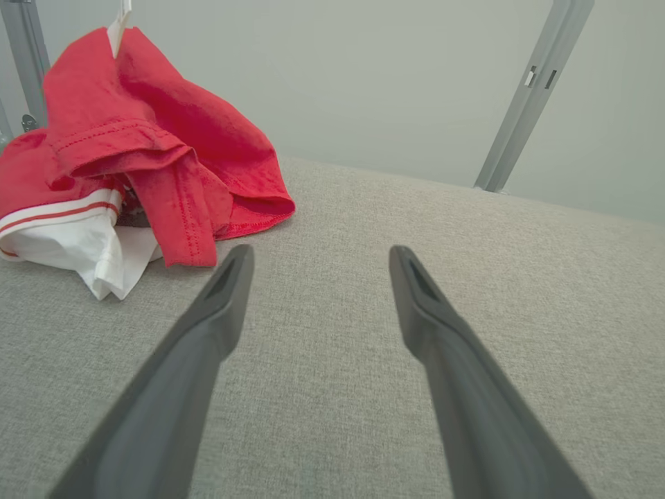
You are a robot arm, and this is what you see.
Compare the point at (x=338, y=94) with the point at (x=300, y=317): which one is closer to the camera? -> The point at (x=300, y=317)
Can you tell how far the point at (x=578, y=448) is from the camera? -> Approx. 19.4 cm
camera-to-point at (x=309, y=98) minus camera-to-point at (x=200, y=263)? -> Approx. 45.9 cm
depth from camera for the point at (x=350, y=359) -> Approx. 21.0 cm
How far would I have to move to get from the point at (x=338, y=94) to the point at (x=439, y=323) in a straight line? -> Approx. 69.3 cm
